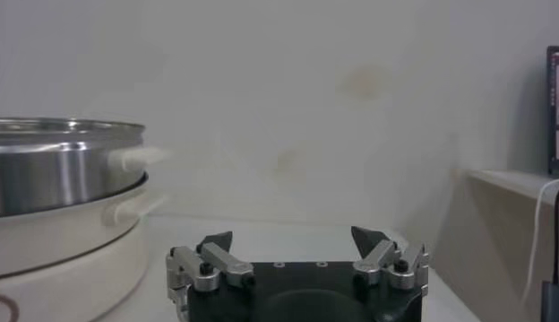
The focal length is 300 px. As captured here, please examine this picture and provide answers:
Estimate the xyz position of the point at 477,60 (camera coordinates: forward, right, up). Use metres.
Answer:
(0.611, 0.409, 0.208)

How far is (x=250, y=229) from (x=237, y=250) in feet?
0.34

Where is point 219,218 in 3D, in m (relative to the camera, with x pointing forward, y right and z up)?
(0.689, -0.140, -0.133)

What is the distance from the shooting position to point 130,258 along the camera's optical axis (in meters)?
0.38

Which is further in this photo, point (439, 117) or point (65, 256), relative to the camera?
point (439, 117)

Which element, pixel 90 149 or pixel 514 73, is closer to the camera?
pixel 90 149

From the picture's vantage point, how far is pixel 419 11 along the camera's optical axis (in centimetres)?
60.4

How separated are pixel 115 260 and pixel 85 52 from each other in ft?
1.67

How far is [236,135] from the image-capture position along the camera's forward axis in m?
0.66

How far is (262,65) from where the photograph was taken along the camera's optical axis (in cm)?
63.6

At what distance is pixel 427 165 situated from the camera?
65.1 centimetres

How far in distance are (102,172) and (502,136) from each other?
2.434 feet

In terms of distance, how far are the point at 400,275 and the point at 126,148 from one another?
1.075 feet

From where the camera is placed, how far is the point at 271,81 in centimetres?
64.0

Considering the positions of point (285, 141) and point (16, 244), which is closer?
point (16, 244)

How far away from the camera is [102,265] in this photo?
33.6 centimetres

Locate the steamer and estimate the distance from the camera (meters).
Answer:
(54, 171), 0.285 meters

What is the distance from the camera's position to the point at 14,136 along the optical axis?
0.26 m
